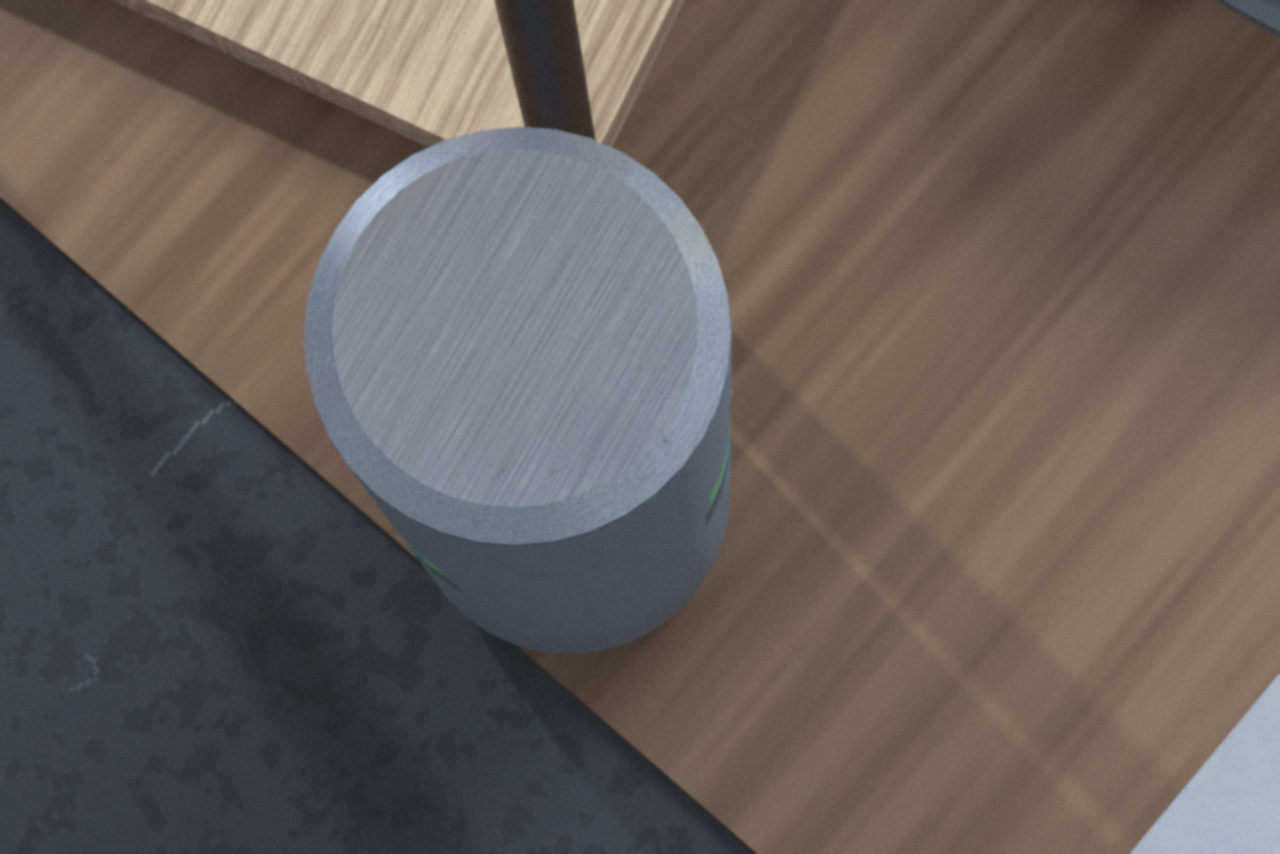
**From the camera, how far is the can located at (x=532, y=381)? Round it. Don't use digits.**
Thirty-six centimetres.

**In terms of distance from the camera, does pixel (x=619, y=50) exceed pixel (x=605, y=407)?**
Yes.

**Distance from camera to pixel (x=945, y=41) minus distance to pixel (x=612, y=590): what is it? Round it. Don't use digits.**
Nine centimetres.

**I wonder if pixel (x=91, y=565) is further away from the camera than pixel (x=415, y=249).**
Yes.

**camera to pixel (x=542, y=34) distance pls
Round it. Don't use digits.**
Thirty-nine centimetres.

